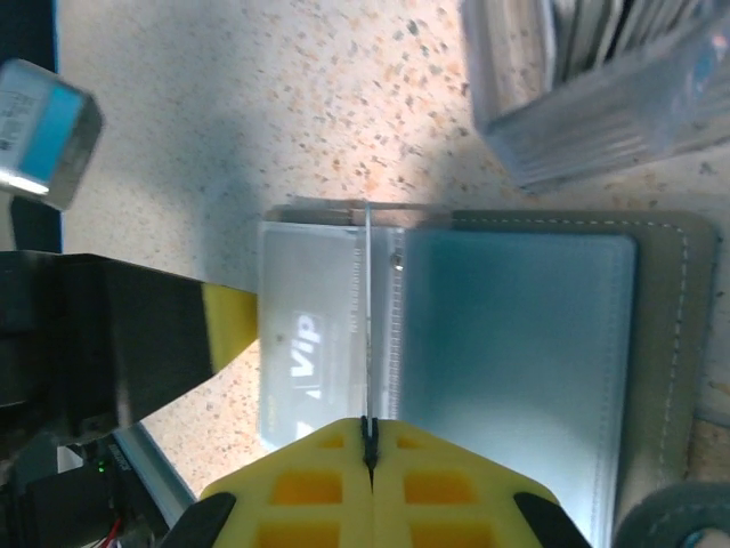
- Estimate, in the real 3D scene, the distance from the point at (238, 338) to the point at (671, 192).
- 15.4 cm
- How far into the scene is the point at (49, 424), counting from the camera?
- 14.9 cm
- checking depth order, the point at (671, 192) or the point at (88, 457) nearer the camera?
- the point at (671, 192)
- Work out how far the point at (295, 152) is from the camera's viewpoint.
- 18.3 cm
- Please report the distance between the lens and the point at (340, 98).
- 16.1 cm
- What's the depth to the point at (294, 113)?
- 18.2 cm
- Please report the distance between the lens and the point at (238, 338).
- 18.3 cm
